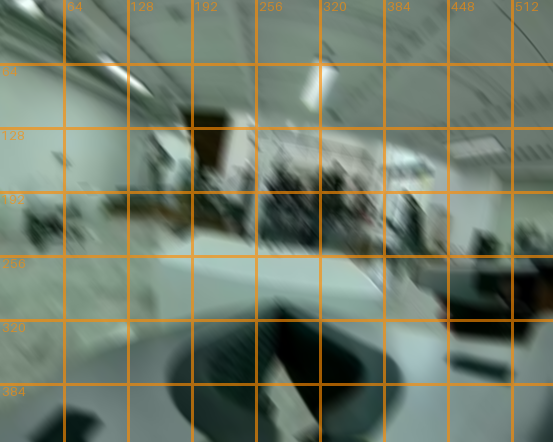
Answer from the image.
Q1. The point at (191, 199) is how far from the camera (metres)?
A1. 4.72

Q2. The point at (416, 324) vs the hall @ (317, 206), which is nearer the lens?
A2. point at (416, 324)

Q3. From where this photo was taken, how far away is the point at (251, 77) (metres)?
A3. 2.79

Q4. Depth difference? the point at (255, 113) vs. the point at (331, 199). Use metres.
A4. 0.89

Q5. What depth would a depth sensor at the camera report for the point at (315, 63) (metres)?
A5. 2.27

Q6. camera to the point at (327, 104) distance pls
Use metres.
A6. 3.52

